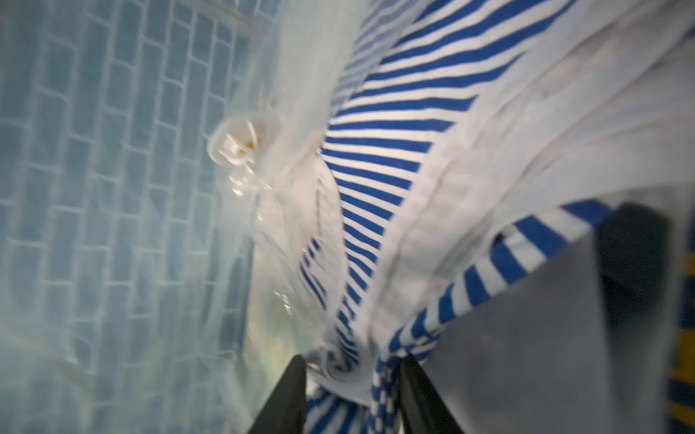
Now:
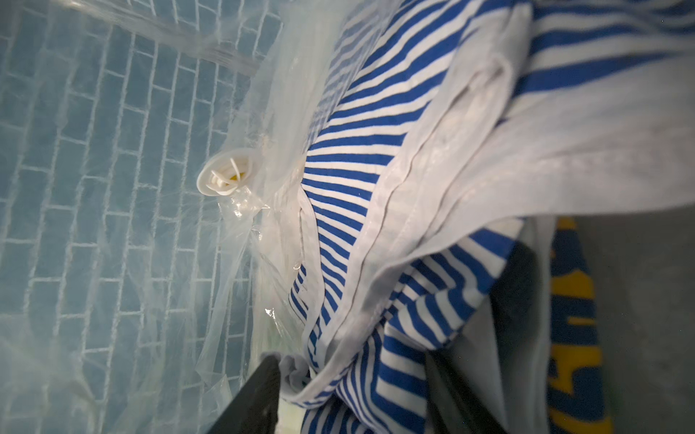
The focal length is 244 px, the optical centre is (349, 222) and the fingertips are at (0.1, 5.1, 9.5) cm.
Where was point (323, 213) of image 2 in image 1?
[349, 186]
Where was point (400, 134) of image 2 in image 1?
[466, 98]
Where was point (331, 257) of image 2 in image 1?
[359, 233]
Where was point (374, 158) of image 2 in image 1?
[426, 124]
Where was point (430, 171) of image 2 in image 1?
[518, 131]
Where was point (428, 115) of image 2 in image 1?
[519, 69]
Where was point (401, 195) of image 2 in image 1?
[463, 165]
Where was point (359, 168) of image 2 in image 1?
[404, 136]
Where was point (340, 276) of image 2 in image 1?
[370, 253]
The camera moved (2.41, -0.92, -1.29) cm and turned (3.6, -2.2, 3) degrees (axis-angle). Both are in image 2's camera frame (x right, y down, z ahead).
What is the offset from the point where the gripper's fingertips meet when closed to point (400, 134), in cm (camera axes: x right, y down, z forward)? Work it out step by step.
Match in image 1: (466, 98)
Lens distortion: small
Corrected for the turn = (466, 98) rotated by (-3.6, 2.2, -3) degrees = (468, 109)
Shift in x = 468 − 400 = 68 px
Pixels from centre = 468 − 349 = 119 px
Depth = (focal length × move right − pixels from centre × move ahead) / shift = (244 × 2.41 − 119 × (-1.29)) / 68 = (588.04 − (-153.51)) / 68 = 741.55 / 68 = 10.9 cm
Right of the camera ≈ 2.3 cm
Down from the camera ≈ -3.7 cm
Offset = (right, down, depth) − fingertips = (2.3, -3.7, 10.9) − (0.1, 5.1, 9.5) = (2.2, -8.8, 1.4) cm
Would closing now pinch that exact spot? no
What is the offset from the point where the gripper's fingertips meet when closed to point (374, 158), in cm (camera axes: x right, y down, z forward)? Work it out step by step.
Match in image 1: (426, 124)
Lens distortion: small
Corrected for the turn = (426, 124) rotated by (-3.6, 2.2, -3) degrees = (430, 136)
Shift in x = 430 − 374 = 56 px
Pixels from centre = 430 − 349 = 81 px
Depth = (focal length × move right − pixels from centre × move ahead) / shift = (244 × 2.41 − 81 × (-1.29)) / 56 = (588.04 − (-104.49)) / 56 = 692.53 / 56 = 12.4 cm
Right of the camera ≈ 1.3 cm
Down from the camera ≈ -3.1 cm
Offset = (right, down, depth) − fingertips = (1.3, -3.1, 12.4) − (0.1, 5.1, 9.5) = (1.2, -8.2, 2.9) cm
Would closing now pinch that exact spot? no
